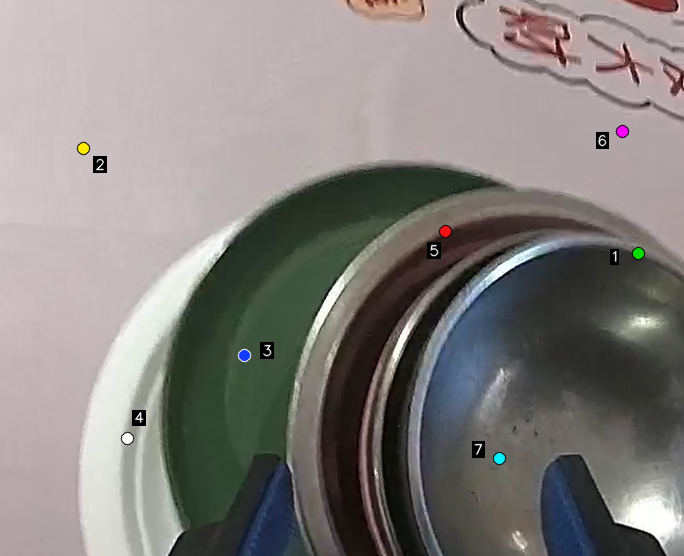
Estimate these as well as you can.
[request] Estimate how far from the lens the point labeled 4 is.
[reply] 0.201 metres.
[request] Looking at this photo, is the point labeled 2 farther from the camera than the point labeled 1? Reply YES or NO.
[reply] YES.
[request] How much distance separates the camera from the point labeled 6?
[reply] 0.343 metres.
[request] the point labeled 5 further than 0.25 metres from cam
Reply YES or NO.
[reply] NO.
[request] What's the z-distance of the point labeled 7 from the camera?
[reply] 0.148 metres.
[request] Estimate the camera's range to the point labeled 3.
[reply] 0.202 metres.
